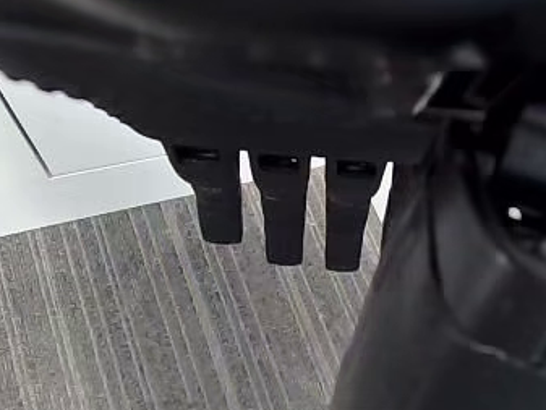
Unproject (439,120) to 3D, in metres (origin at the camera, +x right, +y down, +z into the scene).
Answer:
(0.022, -0.011, 0.063)

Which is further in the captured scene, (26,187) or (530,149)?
(26,187)

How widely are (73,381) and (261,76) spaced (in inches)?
24.37

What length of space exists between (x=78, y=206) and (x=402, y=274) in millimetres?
659

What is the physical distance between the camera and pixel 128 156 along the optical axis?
2.020 ft

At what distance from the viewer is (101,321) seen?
62.6cm

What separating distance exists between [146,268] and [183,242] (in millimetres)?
57

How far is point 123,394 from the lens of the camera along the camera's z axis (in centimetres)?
58.5

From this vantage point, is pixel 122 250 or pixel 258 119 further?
pixel 122 250

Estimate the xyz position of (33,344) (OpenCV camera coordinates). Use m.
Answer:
(-0.274, 0.165, 0.612)

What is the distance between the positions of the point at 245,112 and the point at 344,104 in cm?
1.4

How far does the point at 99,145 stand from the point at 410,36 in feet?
1.87

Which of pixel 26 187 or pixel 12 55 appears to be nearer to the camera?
pixel 12 55

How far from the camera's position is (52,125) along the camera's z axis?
0.54 meters

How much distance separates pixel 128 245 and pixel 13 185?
0.459 ft

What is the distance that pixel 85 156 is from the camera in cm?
59.2

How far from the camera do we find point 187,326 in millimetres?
624

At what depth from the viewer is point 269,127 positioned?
72mm

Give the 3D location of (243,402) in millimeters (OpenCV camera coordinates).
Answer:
(-36, 238, 579)

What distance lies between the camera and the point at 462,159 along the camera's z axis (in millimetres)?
57

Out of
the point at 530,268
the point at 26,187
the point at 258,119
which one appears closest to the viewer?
the point at 530,268

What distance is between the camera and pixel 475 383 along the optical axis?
5.6cm

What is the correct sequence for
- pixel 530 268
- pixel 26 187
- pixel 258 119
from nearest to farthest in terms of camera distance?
pixel 530 268 < pixel 258 119 < pixel 26 187
